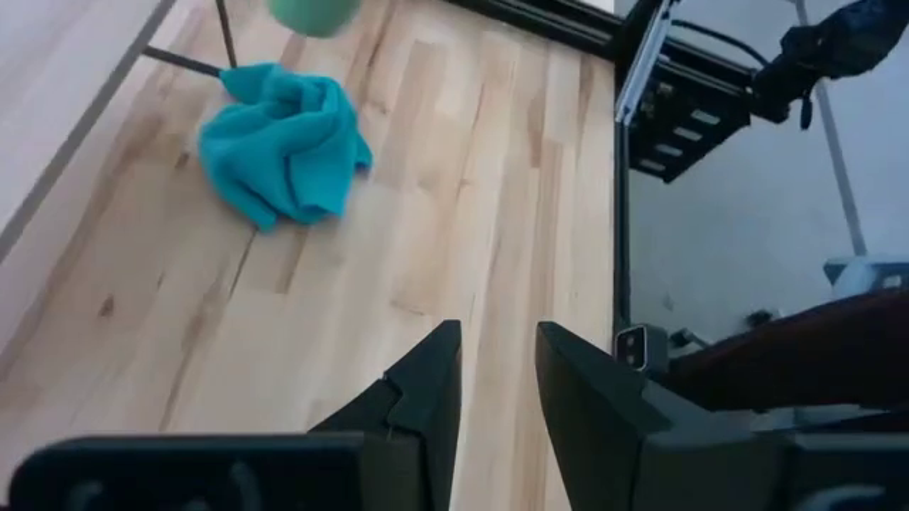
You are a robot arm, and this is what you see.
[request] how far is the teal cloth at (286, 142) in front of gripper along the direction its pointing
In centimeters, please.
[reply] 31.2 cm
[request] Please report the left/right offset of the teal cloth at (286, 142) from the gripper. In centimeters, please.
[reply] left by 16.1 cm
